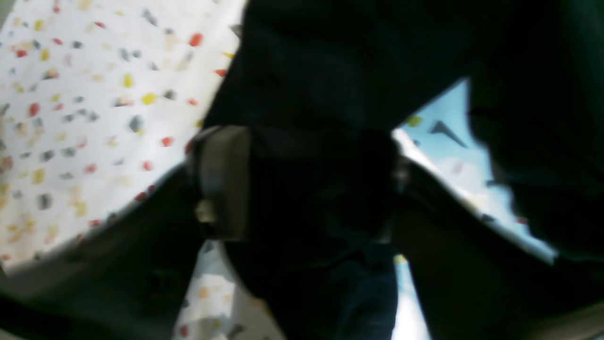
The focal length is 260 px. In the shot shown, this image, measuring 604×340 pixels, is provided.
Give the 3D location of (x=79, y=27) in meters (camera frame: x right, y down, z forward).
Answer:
(-0.187, -0.120, 0.214)

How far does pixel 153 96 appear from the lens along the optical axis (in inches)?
7.83

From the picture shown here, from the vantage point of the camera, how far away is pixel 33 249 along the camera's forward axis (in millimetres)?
218

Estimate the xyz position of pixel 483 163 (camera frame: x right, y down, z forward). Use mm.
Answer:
(101, -4, 142)

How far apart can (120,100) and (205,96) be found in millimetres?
75

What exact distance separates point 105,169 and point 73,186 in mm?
35

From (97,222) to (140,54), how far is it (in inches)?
5.41

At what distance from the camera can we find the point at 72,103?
214 mm

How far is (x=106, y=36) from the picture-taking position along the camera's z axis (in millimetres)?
209

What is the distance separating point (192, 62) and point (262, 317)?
0.192 m

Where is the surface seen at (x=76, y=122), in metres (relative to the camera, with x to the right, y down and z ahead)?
(-0.188, -0.040, 0.213)

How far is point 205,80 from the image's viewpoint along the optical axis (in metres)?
0.190

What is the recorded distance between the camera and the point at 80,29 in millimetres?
214

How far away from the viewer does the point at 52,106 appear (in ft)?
0.717

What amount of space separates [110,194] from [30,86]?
12.9cm

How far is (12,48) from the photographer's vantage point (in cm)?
22.9

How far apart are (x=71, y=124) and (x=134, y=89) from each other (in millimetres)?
67

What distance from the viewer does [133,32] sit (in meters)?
0.204
